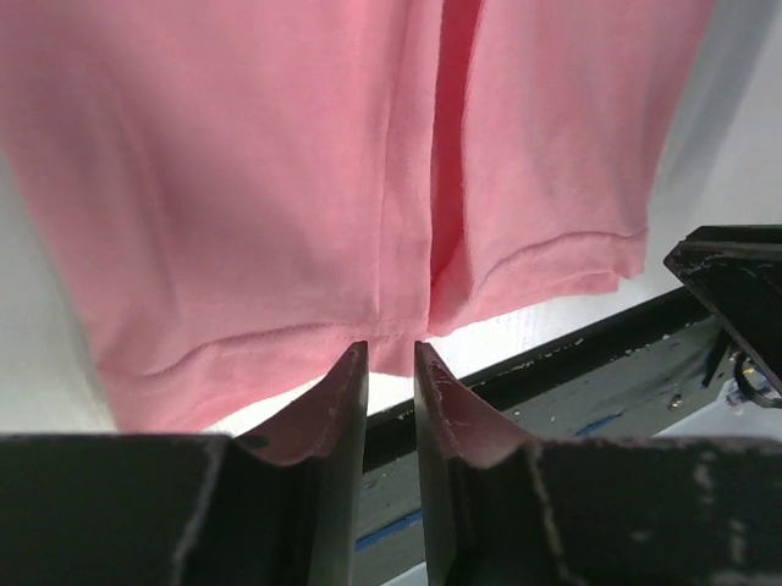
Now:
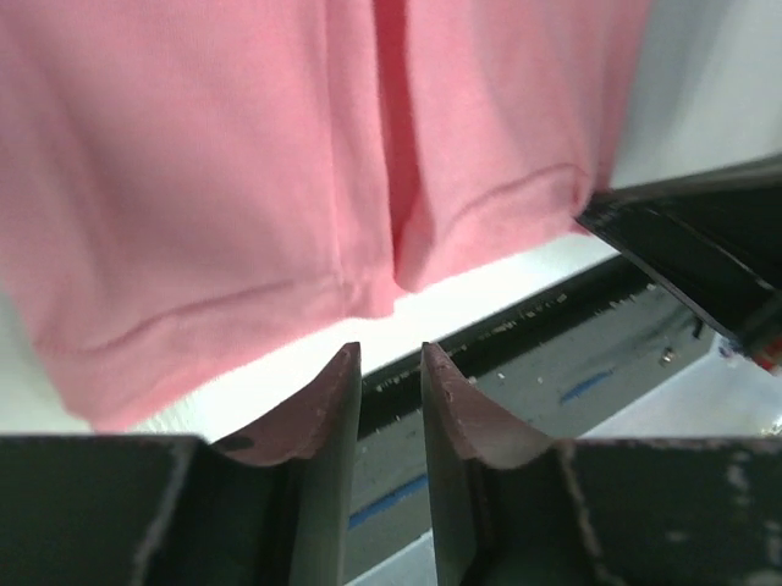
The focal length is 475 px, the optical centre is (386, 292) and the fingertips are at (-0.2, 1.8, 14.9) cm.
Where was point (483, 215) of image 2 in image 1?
[512, 269]
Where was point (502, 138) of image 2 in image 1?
[540, 204]
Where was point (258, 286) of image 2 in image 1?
[297, 324]
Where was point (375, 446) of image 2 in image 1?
[394, 472]
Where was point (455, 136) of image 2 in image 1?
[498, 201]
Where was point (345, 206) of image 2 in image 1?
[388, 259]
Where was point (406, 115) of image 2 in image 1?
[455, 182]
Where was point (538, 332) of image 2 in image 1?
[555, 374]
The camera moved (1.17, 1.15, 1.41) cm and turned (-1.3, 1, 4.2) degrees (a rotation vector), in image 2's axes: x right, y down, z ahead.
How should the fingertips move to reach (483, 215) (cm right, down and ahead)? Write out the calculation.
Same point in image 1: (512, 269)
Lens distortion: small
Corrected for the turn = (512, 269) rotated by (1.3, -1, -4.2) degrees = (501, 249)
Disparity in y = 249 - 215 = 34 px
Pixels from centre = 249 - 292 = -43 px
Depth = (focal length * move down - pixels from centre * move ahead) / disparity = (475 * 1.15 - (-43) * 1.41) / 34 = (546.25 - (-60.63)) / 34 = 606.88 / 34 = 17.8 cm
Right of the camera = (x - centre x) * depth / focal length = (483 - 386) * 17.8 / 475 = 3.6 cm
Down from the camera = (y - centre y) * depth / focal length = (215 - 292) * 17.8 / 475 = -2.9 cm
From the fingertips = (right, down, depth) - fingertips = (3.6, -2.9, 17.8) - (-0.2, 1.8, 14.9) = (3.8, -4.7, 2.9) cm
Between the fingers? no
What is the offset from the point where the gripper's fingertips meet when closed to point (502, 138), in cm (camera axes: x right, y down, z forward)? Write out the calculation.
Same point in image 1: (540, 204)
Lens distortion: small
Corrected for the turn = (540, 204) rotated by (1.3, -1, -4.2) degrees = (524, 183)
Disparity in y = 183 - 138 = 45 px
Pixels from centre = 183 - 292 = -109 px
Depth = (focal length * move down - pixels from centre * move ahead) / disparity = (475 * 1.15 - (-109) * 1.41) / 45 = (546.25 - (-153.69)) / 45 = 699.94 / 45 = 15.6 cm
Right of the camera = (x - centre x) * depth / focal length = (502 - 386) * 15.6 / 475 = 3.8 cm
Down from the camera = (y - centre y) * depth / focal length = (138 - 292) * 15.6 / 475 = -5.1 cm
From the fingertips = (right, down, depth) - fingertips = (3.8, -5.1, 15.6) - (-0.2, 1.8, 14.9) = (4.0, -6.9, 0.7) cm
Between the fingers? no
